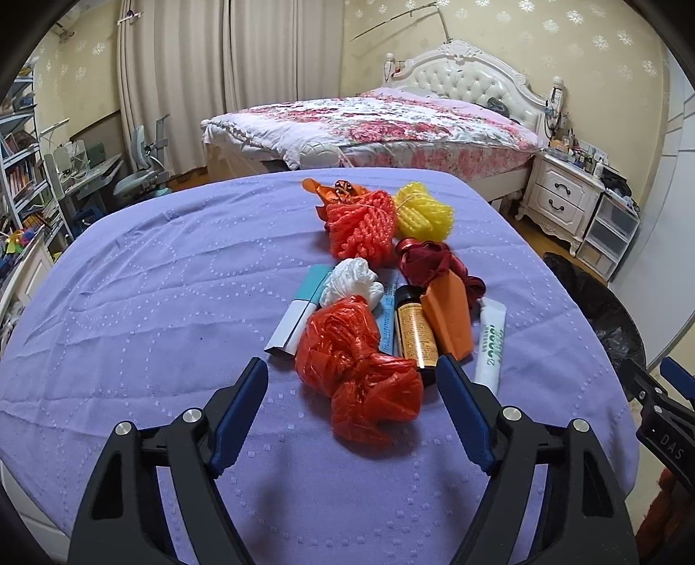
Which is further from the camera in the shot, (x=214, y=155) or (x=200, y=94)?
(x=200, y=94)

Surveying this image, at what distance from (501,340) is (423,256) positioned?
0.080 meters

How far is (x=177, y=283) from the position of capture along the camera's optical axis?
0.213 metres

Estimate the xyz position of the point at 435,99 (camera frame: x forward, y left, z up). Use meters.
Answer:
(1.633, -0.671, 1.530)

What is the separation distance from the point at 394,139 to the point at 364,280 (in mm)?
692

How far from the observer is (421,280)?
0.552ft

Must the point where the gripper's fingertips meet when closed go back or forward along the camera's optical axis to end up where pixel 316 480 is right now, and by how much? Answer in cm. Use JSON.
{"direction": "back", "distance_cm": 1.9}

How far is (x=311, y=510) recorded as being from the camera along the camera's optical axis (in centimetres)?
9.9

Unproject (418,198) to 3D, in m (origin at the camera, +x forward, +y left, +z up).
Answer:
(0.238, -0.064, 0.089)

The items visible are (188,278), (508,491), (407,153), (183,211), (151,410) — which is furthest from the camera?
(407,153)

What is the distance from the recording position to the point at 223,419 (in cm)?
7.2

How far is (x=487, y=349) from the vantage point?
0.153m

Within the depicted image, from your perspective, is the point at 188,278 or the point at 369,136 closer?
the point at 188,278

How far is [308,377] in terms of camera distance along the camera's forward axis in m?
0.134

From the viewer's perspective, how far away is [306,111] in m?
1.047

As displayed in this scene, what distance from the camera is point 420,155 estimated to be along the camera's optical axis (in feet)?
2.490

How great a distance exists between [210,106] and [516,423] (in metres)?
3.016

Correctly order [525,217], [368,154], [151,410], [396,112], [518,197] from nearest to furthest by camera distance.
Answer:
[151,410] → [368,154] → [396,112] → [518,197] → [525,217]

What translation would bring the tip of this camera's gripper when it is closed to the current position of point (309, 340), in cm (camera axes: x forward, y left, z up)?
(0.4, 2.1, 1.0)

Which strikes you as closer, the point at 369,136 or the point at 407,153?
the point at 369,136

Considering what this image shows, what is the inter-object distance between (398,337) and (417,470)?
82 millimetres

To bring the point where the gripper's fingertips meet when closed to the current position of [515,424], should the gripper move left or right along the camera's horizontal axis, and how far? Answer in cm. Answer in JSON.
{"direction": "right", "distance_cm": 4.9}

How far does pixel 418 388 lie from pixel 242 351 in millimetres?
116

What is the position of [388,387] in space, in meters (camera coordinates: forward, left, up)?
(0.114, -0.017, -0.043)

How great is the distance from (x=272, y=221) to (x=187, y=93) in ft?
8.976

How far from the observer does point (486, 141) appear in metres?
0.945

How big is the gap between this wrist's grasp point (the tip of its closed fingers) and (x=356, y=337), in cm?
1.3
